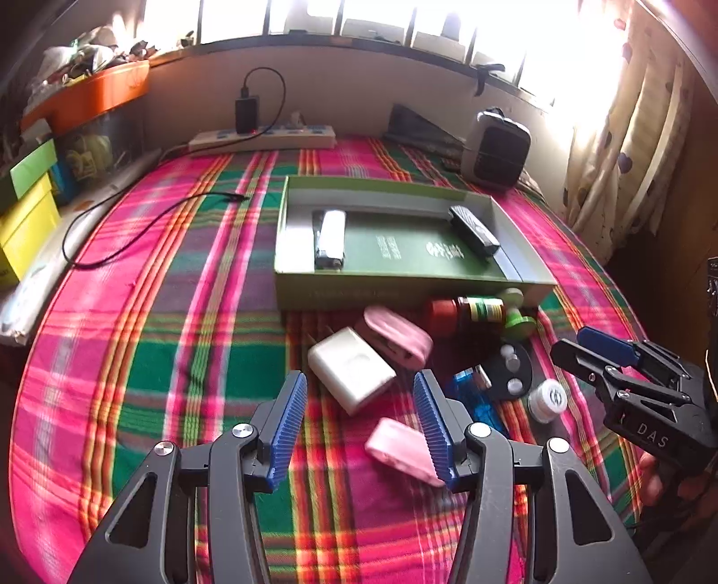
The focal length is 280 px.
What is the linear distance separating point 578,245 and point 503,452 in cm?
47.3

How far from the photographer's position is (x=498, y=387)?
157 mm

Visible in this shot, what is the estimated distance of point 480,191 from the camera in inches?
15.53

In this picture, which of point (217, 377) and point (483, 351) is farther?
point (483, 351)

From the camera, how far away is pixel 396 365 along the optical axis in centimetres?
17.3

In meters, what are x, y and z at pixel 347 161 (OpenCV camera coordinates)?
(-0.017, -0.218, 0.380)

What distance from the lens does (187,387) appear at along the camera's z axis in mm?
140

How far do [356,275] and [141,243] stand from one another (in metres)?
0.23

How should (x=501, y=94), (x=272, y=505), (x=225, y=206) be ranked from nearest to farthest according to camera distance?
(x=272, y=505)
(x=225, y=206)
(x=501, y=94)

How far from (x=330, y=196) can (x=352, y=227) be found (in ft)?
0.15

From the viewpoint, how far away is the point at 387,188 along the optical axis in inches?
10.77

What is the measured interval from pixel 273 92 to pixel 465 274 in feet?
1.59

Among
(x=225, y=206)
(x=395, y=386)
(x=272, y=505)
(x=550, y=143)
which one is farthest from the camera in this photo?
(x=550, y=143)

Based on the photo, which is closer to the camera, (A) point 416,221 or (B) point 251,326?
(B) point 251,326

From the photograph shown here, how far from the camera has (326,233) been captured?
23.0 cm

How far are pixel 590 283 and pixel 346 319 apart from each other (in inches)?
13.83

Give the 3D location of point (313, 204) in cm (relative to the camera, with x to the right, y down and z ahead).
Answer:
(-4.8, -10.6, 27.4)

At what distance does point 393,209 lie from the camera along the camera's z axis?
289 mm

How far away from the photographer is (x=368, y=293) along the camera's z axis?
179 millimetres

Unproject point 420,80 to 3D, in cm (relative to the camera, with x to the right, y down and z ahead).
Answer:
(12.5, -45.1, 41.0)

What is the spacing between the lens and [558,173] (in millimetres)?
575

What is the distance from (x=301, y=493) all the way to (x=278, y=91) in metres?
0.59

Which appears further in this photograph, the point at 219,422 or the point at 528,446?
the point at 219,422
